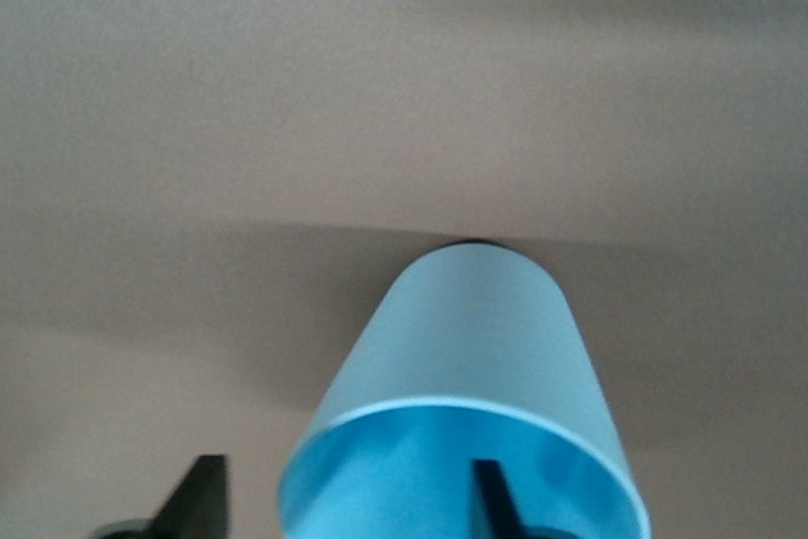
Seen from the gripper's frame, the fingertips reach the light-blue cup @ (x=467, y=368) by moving 2.6 centimetres right, 4.7 centimetres up and 3.9 centimetres back.
